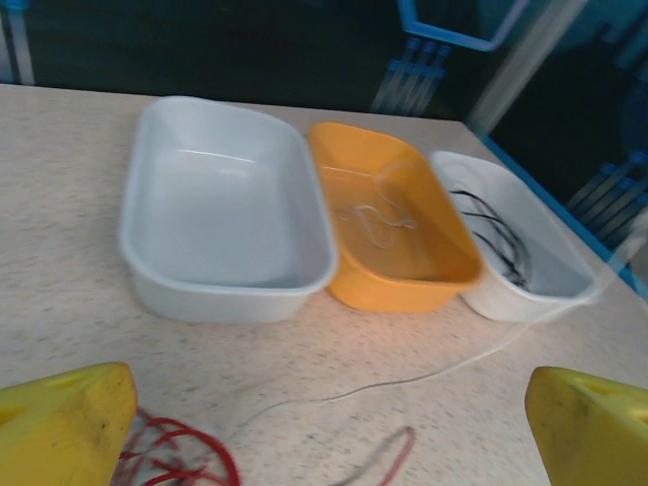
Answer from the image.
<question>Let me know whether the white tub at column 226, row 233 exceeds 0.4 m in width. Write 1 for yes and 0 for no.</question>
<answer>0</answer>
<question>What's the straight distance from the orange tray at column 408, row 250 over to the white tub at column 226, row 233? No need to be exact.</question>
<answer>8 in</answer>
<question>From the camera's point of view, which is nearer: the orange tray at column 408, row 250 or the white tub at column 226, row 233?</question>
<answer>the white tub</answer>
